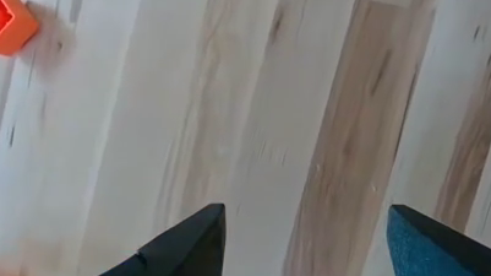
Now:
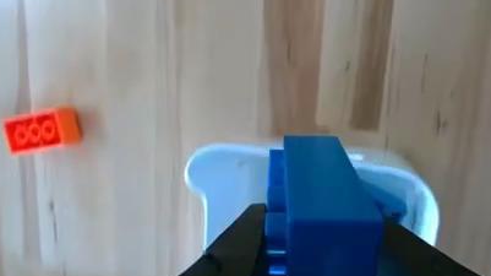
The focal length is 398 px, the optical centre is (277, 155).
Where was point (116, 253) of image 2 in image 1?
out of view
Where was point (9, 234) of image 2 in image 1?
out of view
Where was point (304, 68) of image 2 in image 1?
out of view
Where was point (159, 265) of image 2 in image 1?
out of view
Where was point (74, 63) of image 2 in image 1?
[37, 240]
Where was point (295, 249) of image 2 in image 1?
moved
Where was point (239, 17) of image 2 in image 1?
[254, 258]
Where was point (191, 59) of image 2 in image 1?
out of view
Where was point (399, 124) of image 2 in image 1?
out of view
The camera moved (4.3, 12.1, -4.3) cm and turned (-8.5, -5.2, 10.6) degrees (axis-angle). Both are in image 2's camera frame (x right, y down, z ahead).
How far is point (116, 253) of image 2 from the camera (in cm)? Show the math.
Same point in image 1: out of view, so can't triangulate
Depth ≈ 36.1 cm
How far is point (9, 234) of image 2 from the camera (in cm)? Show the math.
Same point in image 1: out of view, so can't triangulate
Depth ≈ 40.3 cm
